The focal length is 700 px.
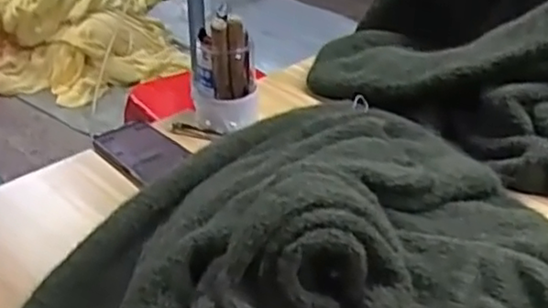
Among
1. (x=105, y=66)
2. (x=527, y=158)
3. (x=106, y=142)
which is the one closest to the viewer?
(x=527, y=158)

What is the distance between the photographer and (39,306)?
23.34 inches

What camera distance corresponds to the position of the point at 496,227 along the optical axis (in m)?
0.674

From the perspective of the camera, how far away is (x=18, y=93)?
2.365 meters

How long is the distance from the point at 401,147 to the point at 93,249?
0.376 m

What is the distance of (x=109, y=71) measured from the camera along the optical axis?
92.67 inches

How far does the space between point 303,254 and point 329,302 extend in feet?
0.155

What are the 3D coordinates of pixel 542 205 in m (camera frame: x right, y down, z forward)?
(0.283, 0.054, 0.736)

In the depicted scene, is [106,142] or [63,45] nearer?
[106,142]

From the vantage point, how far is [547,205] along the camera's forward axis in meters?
0.734

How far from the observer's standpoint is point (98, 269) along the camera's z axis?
0.637 metres

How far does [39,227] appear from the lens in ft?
2.440

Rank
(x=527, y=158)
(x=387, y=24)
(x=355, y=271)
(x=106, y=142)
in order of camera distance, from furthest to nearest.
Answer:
(x=387, y=24) → (x=106, y=142) → (x=527, y=158) → (x=355, y=271)

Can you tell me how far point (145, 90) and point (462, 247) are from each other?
0.973 meters

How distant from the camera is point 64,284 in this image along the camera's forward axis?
0.613 metres

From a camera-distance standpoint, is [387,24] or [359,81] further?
[387,24]

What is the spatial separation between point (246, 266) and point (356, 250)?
0.278 ft

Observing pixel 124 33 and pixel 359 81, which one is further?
pixel 124 33

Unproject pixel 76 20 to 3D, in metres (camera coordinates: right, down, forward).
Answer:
(-0.690, -0.466, 2.435)

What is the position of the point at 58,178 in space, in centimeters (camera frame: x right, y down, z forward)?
(-25.2, 2.8, 81.4)

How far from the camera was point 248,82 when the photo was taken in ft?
2.931

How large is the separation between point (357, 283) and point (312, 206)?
71 millimetres

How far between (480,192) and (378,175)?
0.143 m
